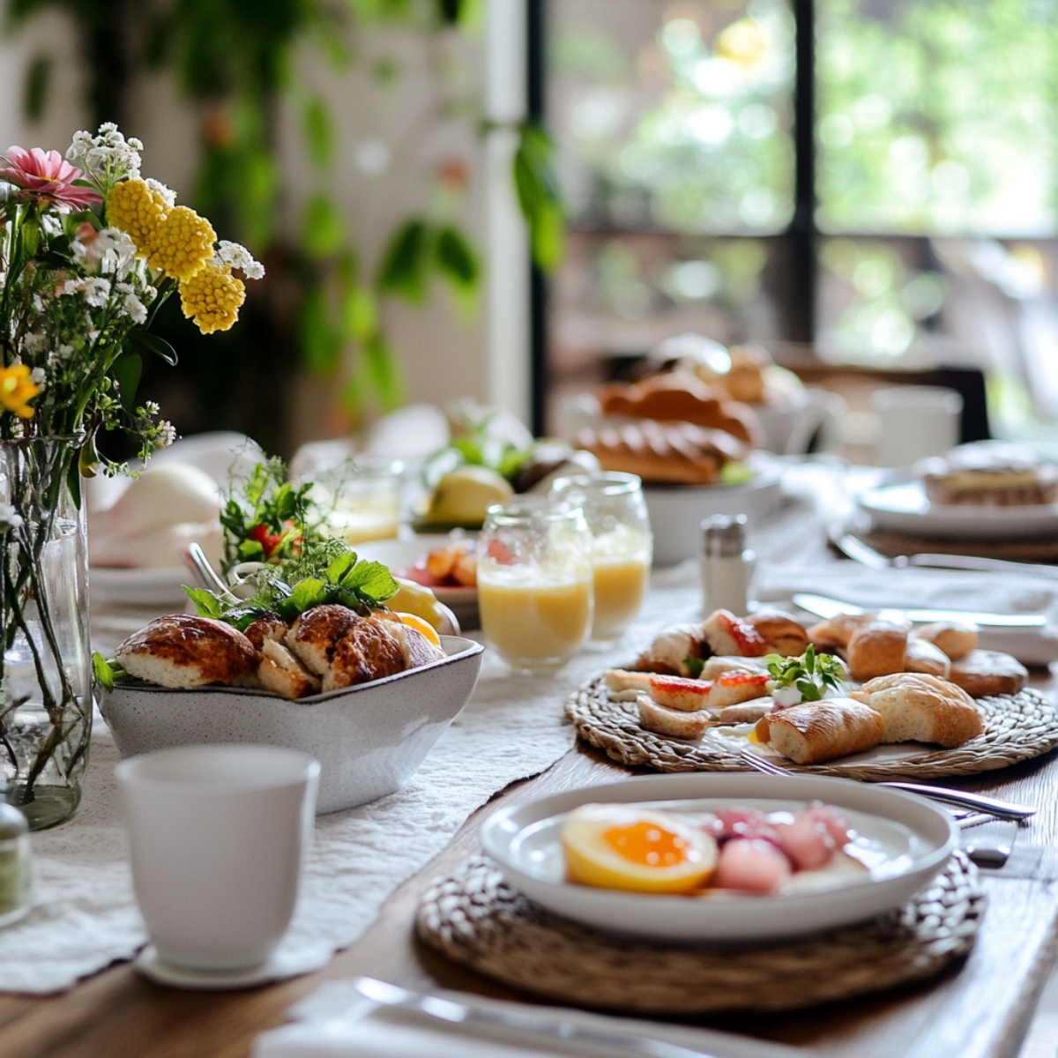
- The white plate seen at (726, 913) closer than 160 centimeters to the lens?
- Yes.
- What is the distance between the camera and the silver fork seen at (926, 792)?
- 116.3 centimeters.
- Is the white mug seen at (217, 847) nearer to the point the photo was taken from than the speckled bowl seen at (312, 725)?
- Yes.
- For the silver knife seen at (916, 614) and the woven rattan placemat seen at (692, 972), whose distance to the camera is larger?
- The silver knife.
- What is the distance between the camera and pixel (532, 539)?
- 145.9 centimeters.
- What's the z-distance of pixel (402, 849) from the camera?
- 111.4 centimeters.
